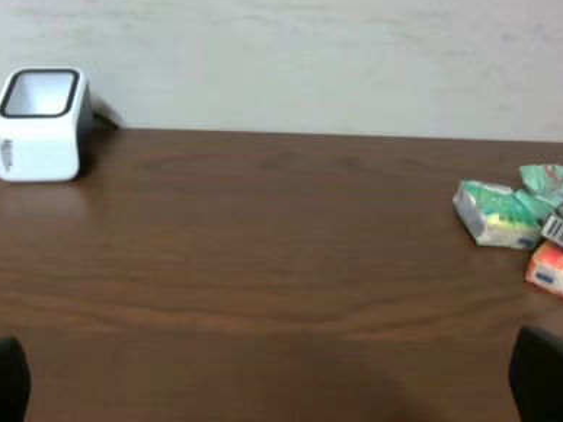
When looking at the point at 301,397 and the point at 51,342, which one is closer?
the point at 301,397

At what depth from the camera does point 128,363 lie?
298 mm

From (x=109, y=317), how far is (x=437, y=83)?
47.6 centimetres

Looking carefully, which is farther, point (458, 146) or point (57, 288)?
point (458, 146)

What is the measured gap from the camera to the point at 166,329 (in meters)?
0.324

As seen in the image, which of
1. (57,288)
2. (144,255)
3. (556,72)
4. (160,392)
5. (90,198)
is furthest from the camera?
(556,72)

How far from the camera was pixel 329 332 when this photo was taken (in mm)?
331

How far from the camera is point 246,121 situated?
614 millimetres

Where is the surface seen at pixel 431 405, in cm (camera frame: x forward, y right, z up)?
(28.5, 8.9, -11.5)

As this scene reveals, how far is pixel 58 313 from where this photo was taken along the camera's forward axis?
0.331m

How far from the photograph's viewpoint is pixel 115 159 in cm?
54.1

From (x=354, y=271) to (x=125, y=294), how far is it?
7.11 inches

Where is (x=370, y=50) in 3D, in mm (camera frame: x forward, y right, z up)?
(570, 106, 194)

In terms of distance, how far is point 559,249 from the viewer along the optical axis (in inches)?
15.00

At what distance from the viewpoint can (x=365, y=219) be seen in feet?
1.500

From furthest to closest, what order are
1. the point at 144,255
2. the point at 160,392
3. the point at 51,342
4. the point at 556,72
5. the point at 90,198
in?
the point at 556,72
the point at 90,198
the point at 144,255
the point at 51,342
the point at 160,392

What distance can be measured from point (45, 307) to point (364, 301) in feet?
0.768

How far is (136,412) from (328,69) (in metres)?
0.448

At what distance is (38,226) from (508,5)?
1.840ft

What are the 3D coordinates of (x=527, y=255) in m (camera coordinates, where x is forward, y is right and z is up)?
(0.419, 0.214, -0.039)

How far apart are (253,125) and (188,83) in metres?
0.099

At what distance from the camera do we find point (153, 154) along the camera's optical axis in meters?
0.556

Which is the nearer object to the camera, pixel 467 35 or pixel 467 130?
pixel 467 35
